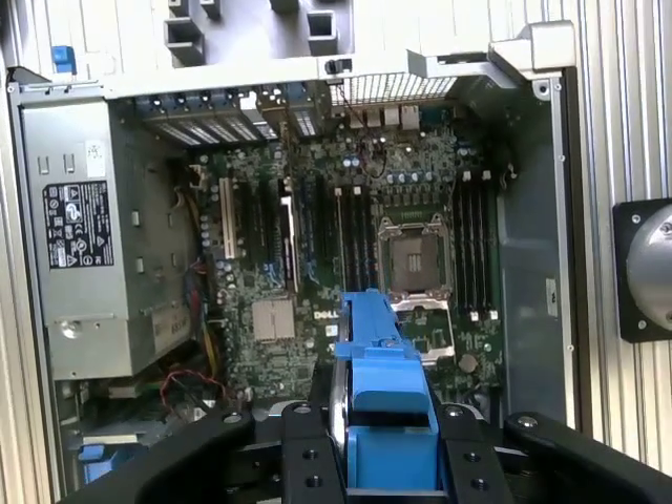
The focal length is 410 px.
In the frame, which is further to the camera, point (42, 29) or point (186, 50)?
point (42, 29)

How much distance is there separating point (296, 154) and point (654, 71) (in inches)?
16.05

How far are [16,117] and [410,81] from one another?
0.303 m

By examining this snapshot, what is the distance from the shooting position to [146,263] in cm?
34.5

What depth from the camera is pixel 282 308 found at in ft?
1.480

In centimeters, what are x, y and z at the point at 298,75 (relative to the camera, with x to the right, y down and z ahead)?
(-2.8, -12.9, 29.4)

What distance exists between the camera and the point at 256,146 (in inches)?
17.66

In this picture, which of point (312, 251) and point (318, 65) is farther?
point (312, 251)

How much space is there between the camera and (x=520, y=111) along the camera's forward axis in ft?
1.166

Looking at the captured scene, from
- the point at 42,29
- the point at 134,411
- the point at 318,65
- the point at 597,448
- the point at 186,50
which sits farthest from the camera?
the point at 42,29

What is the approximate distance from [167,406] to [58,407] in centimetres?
8.6

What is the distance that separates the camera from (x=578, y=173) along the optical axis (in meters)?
0.298

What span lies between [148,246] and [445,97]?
310 mm

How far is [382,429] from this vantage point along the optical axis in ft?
0.313

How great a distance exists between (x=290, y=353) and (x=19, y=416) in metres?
0.346

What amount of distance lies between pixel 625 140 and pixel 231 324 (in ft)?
1.604

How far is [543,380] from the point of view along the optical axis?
359mm

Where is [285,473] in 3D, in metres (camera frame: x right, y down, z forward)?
(-0.010, 0.043, 0.080)

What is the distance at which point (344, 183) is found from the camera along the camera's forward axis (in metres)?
0.445

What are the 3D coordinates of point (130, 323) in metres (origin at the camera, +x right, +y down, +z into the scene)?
(-0.162, 0.054, 0.318)

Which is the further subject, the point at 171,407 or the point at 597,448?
the point at 171,407

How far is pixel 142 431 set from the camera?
337 mm

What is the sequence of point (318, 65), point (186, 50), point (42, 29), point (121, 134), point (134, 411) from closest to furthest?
point (318, 65) < point (121, 134) < point (134, 411) < point (186, 50) < point (42, 29)
